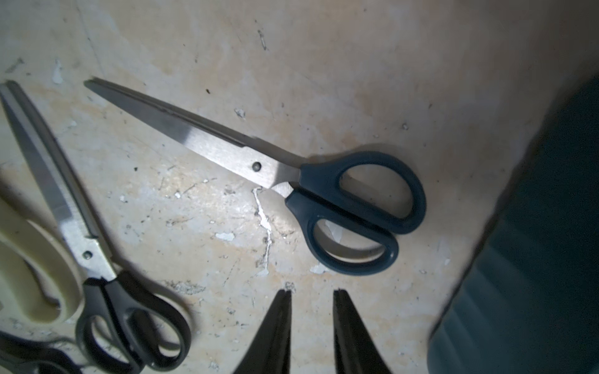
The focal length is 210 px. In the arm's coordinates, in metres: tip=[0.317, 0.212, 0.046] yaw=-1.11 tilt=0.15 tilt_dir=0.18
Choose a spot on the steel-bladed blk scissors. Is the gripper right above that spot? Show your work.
Steel-bladed blk scissors: at (119, 300)
Where the gripper would land: (306, 251)
Gap right in the image ≈ -0.111 m
Gap up in the image ≈ -0.023 m
Image right, in the arm's axes = (cos(yaw), sin(yaw)) = (cos(-1.11), sin(-1.11)) = (0.445, -0.896)
Image up, in the arm's axes = (-sin(yaw), cos(yaw)) = (0.896, 0.445)
Move = gap right × image right + gap up × image up = -0.111 × (0.445, -0.896) + (-0.023) × (0.896, 0.445) = (-0.070, 0.089) m
Target = tip + move = (0.317, 0.212) + (-0.070, 0.089) = (0.247, 0.301) m
Length of the move = √((-0.070)² + 0.089²) = 0.113 m
Lined up (within 0.02 m)? 0.113 ≥ 0.02, so no
